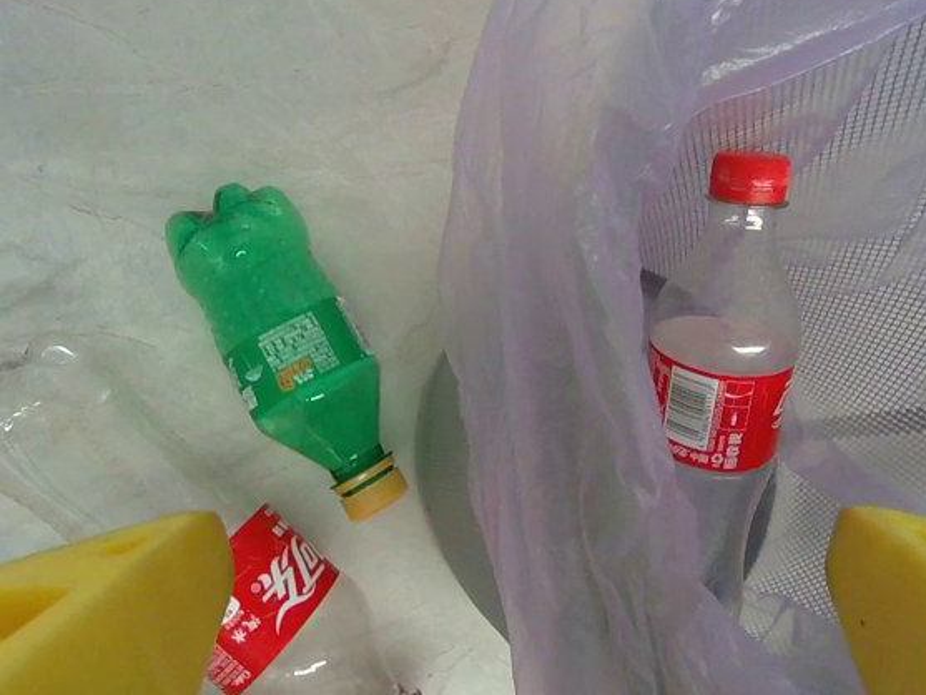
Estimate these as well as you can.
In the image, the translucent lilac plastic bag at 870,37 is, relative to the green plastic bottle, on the right.
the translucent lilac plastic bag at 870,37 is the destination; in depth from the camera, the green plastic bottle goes closer
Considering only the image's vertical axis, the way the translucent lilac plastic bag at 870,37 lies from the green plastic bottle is up.
